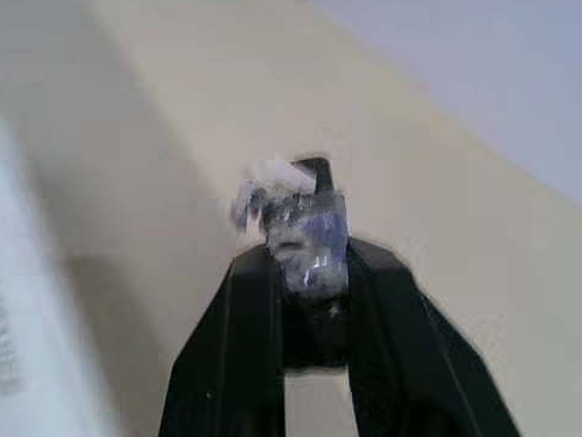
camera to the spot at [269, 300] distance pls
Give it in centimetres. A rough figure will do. 7
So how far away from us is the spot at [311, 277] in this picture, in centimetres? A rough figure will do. 8
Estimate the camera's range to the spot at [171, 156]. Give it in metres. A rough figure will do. 0.39
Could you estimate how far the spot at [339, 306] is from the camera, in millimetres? 82
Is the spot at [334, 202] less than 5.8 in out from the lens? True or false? True
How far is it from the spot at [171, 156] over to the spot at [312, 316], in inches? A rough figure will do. 13
